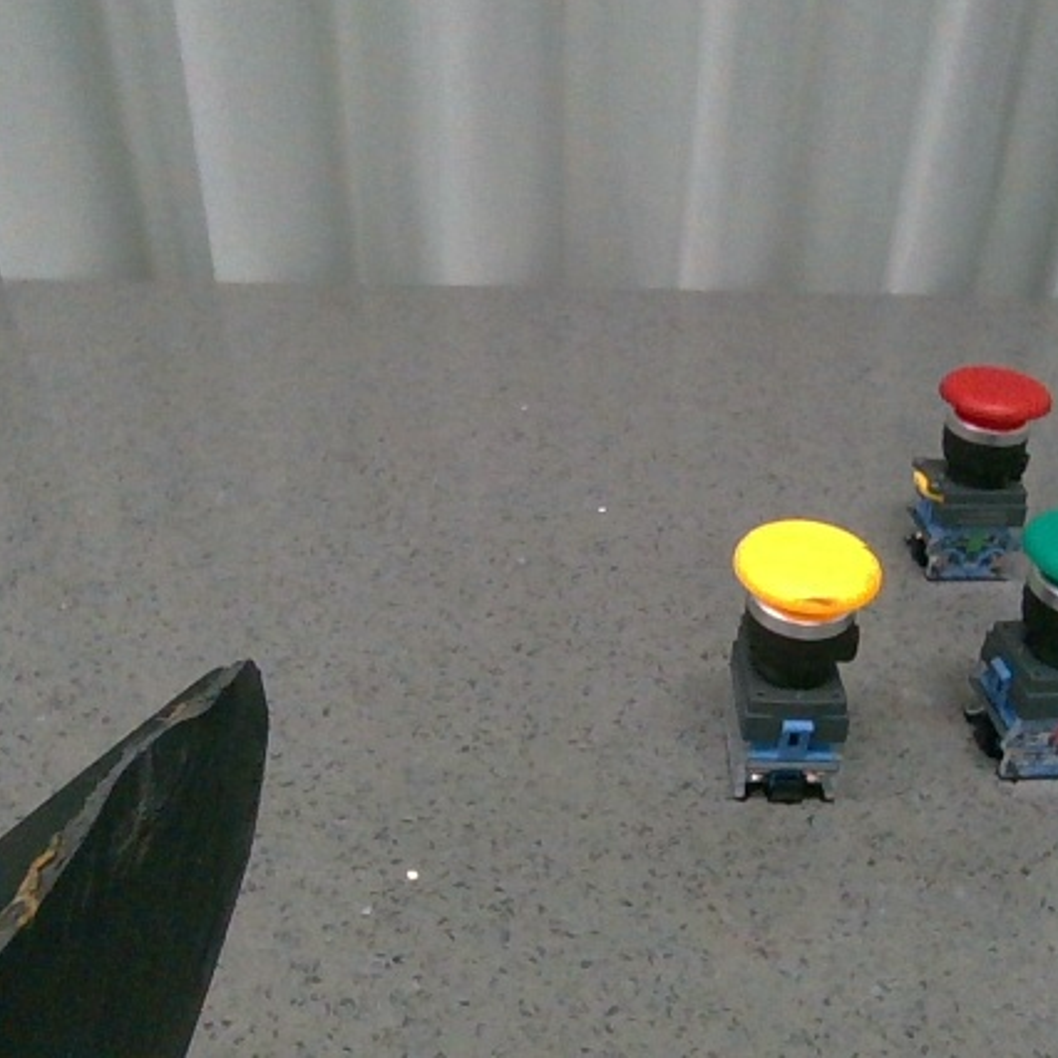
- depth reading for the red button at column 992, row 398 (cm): 34.8
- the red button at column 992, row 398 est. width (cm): 3.6
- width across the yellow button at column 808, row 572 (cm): 3.8
